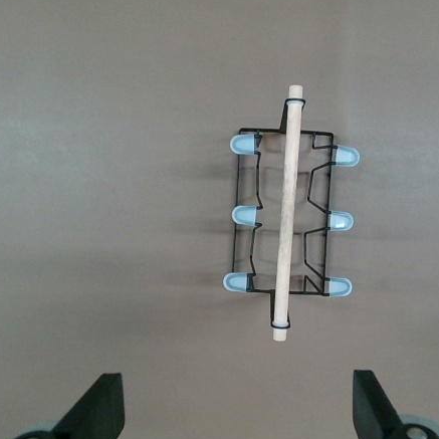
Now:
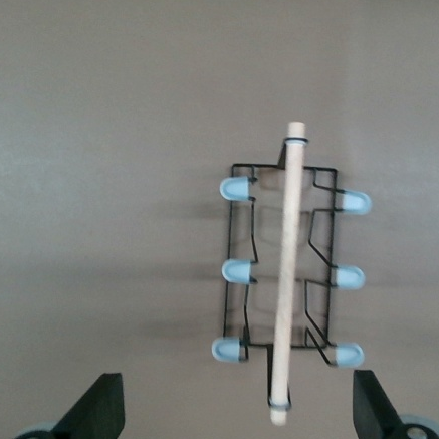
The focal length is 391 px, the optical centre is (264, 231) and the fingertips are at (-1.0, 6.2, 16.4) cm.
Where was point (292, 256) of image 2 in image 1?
[291, 200]
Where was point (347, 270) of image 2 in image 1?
[339, 215]
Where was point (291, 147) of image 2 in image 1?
[291, 107]
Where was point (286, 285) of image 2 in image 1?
[287, 225]
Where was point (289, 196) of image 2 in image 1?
[289, 149]
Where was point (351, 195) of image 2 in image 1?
[343, 150]
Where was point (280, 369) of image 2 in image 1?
[281, 294]
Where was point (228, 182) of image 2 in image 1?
[237, 138]
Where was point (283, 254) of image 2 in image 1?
[284, 198]
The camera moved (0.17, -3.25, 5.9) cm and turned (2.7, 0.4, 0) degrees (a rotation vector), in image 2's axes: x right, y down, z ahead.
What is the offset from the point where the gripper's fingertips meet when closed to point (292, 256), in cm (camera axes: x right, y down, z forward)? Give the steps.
In image 1: (291, 200)
Lens distortion: small
Without the rotation = (291, 200) rotated by (-2.7, -0.4, 0) degrees = (288, 218)
Disparity in y = 218 - 256 = -38 px
Pixels from centre = 218 - 231 = -13 px
Depth = (focal length * move down - pixels from centre * move ahead) / disparity = (391 * (-3.25) - (-13) * 5.9) / (-38) = (-1270.75 - (-76.7)) / (-38) = -1194.05 / (-38) = 31.4 cm
Right of the camera = (x - centre x) * depth / focal length = (292 - 264) * 31.4 / 391 = 2.2 cm
Down from the camera = (y - centre y) * depth / focal length = (256 - 231) * 31.4 / 391 = 2.0 cm
From the fingertips = (right, down, depth) - fingertips = (2.2, 2.0, 31.4) - (-1.0, 6.2, 16.4) = (3.2, -4.2, 15.0) cm
Is that point where the fingertips would close? no
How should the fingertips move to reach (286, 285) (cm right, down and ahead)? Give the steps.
In image 1: (287, 225)
Lens distortion: small
Without the rotation = (287, 225) rotated by (-2.7, -0.4, 0) degrees = (284, 243)
Disparity in y = 243 - 285 = -42 px
Pixels from centre = 243 - 231 = 12 px
Depth = (focal length * move down - pixels from centre * move ahead) / disparity = (391 * (-3.25) - 12 * 5.9) / (-42) = (-1270.75 - 70.8) / (-42) = -1341.55 / (-42) = 31.9 cm
Right of the camera = (x - centre x) * depth / focal length = (286 - 264) * 31.9 / 391 = 1.8 cm
Down from the camera = (y - centre y) * depth / focal length = (285 - 231) * 31.9 / 391 = 4.4 cm
From the fingertips = (right, down, depth) - fingertips = (1.8, 4.4, 31.9) - (-1.0, 6.2, 16.4) = (2.8, -1.8, 15.5) cm
Is that point where the fingertips would close? no
